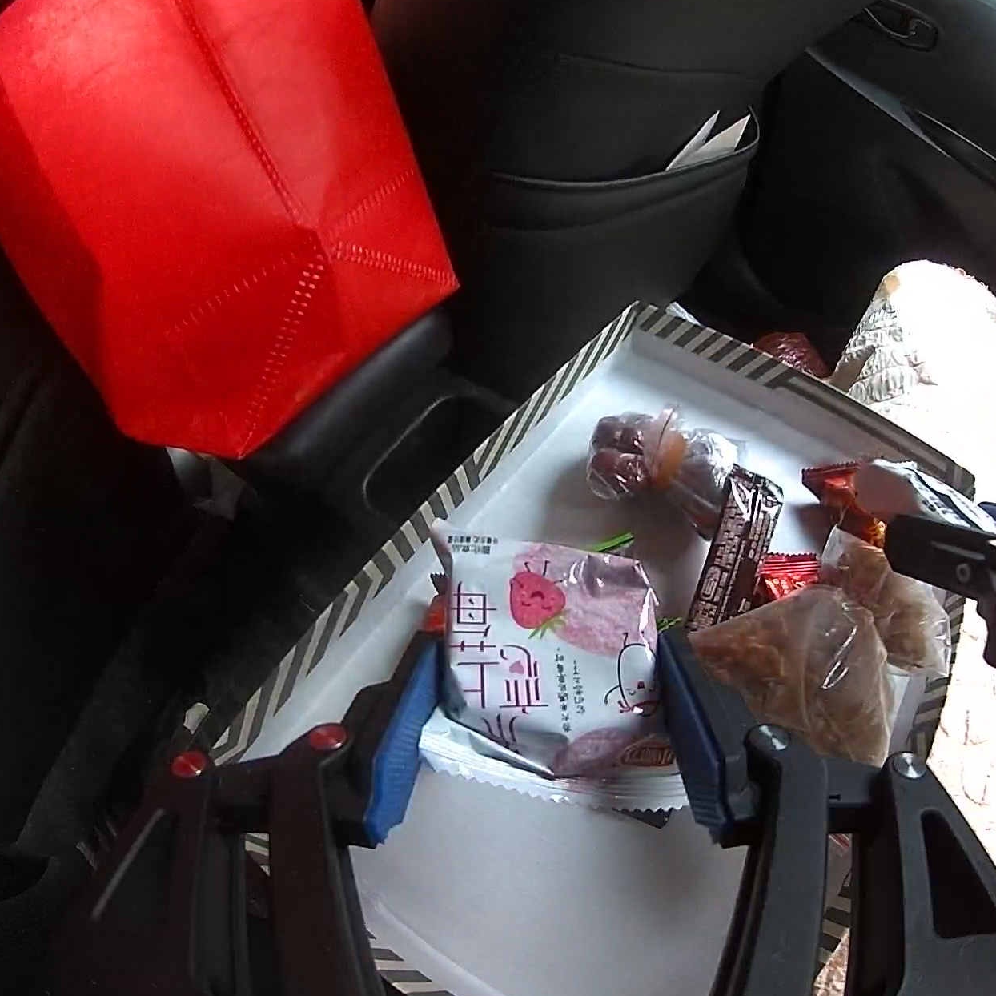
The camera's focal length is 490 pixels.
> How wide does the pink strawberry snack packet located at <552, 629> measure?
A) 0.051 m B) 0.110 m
A)
